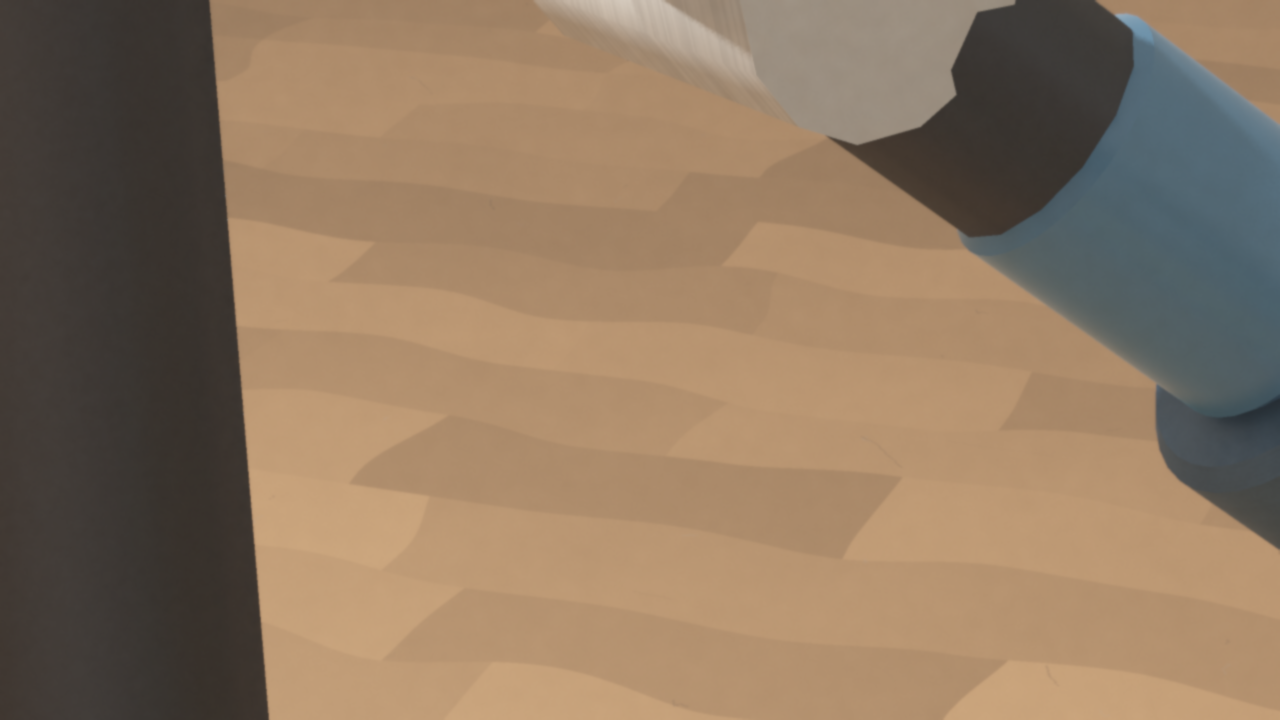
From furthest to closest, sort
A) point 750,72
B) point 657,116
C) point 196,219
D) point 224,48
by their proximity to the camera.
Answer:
1. point 224,48
2. point 657,116
3. point 750,72
4. point 196,219

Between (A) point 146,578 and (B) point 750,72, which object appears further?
(B) point 750,72

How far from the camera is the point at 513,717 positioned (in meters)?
0.952

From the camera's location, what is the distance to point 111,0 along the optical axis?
1.273 feet

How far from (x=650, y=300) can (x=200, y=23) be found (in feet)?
2.785

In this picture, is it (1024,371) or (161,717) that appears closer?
(161,717)

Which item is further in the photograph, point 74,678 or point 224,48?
point 224,48

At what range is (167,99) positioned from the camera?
398 mm

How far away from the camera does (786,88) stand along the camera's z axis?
571 mm

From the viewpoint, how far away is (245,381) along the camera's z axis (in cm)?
118.7

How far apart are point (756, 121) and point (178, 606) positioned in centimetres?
103.8

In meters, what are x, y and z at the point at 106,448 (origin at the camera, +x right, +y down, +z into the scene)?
(-0.066, 0.011, 0.407)

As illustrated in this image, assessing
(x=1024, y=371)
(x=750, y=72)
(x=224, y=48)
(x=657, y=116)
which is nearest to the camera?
(x=750, y=72)

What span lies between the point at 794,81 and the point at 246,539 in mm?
176

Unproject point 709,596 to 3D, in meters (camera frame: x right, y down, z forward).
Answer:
(0.022, 0.074, 1.021)

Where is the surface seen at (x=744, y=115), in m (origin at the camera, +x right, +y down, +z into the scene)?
(0.046, -0.108, 1.451)

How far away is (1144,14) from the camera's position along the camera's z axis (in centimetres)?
157.7

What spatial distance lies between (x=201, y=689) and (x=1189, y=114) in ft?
0.852

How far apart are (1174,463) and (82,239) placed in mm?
318

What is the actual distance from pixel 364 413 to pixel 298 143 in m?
0.300

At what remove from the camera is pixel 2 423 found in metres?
0.403

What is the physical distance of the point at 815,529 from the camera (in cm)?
106.3

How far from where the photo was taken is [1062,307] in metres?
0.631
